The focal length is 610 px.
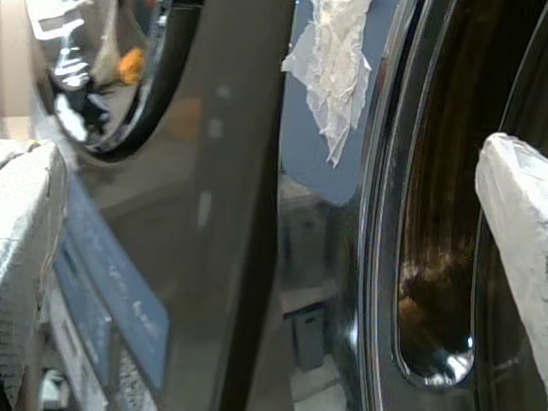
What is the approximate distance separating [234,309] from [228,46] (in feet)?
0.641

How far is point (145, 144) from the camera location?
1.545ft

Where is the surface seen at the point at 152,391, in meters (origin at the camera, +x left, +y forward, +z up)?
(0.113, 0.561, -0.171)

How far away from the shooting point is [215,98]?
39.7 cm

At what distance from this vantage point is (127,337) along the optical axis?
1.952 feet

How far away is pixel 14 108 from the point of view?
58.73 inches

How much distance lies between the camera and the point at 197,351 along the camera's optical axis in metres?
0.492

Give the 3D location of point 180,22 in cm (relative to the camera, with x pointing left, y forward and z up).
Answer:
(6.3, 39.6, 12.1)

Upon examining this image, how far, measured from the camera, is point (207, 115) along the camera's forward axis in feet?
1.327

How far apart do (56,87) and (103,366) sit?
0.317m

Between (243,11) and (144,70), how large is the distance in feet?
0.352

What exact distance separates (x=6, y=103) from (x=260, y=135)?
1295 millimetres

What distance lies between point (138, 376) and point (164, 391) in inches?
2.49

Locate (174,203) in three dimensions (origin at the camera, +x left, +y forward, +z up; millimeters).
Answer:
(76, 452, 2)

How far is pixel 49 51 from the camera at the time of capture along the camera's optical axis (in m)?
0.641

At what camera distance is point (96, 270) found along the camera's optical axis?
0.638 meters

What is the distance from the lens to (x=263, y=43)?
36.8 centimetres
